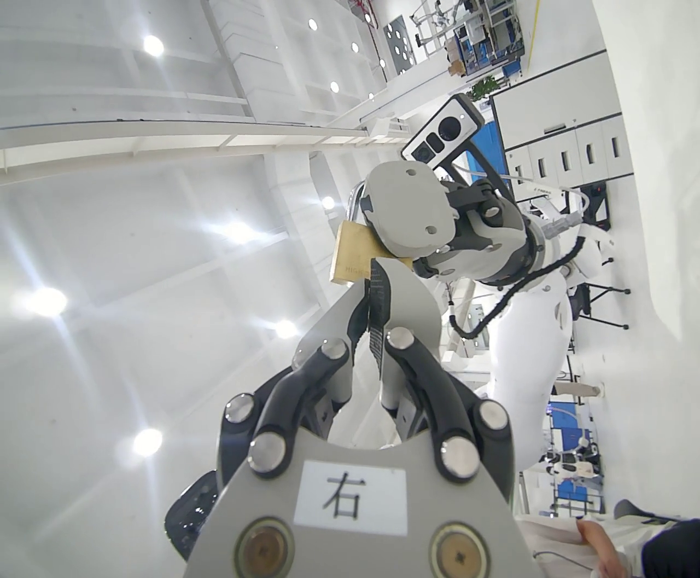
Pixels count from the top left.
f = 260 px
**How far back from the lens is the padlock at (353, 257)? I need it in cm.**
14 cm

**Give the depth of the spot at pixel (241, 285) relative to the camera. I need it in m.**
3.46 m

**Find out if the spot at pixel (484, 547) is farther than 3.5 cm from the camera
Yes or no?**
Yes

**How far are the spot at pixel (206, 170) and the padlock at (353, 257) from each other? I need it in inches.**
153 in

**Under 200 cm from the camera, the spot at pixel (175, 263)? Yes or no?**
No

